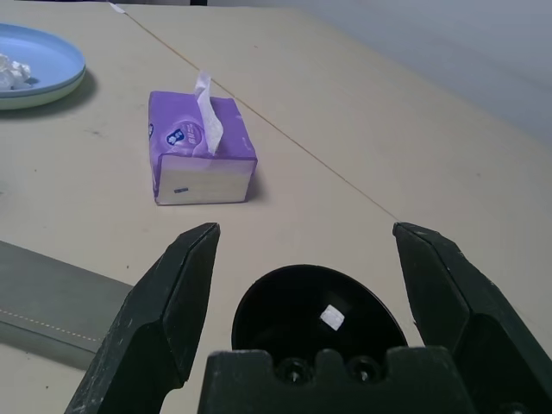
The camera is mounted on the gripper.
I want the depth gap: how far behind pixel [116, 354] is pixel [456, 208]?
0.416 m farther.
I want the depth gap: how far behind pixel [61, 389] is pixel [264, 36]?
0.639 m farther.
I want the depth gap: how far behind pixel [31, 367] is pixel [301, 138]?
0.302 m farther.
what's the real distance pixel [301, 138] to pixel [61, 389]
Best guess: 0.408 m.
Is pixel [263, 162] less than 0.8 m from the camera? Return a boolean.
true
Give the 3D distance separating pixel [116, 354] and pixel [456, 208].
0.510 m or so.
From pixel [263, 162], how far is pixel [264, 36]?
0.542 m
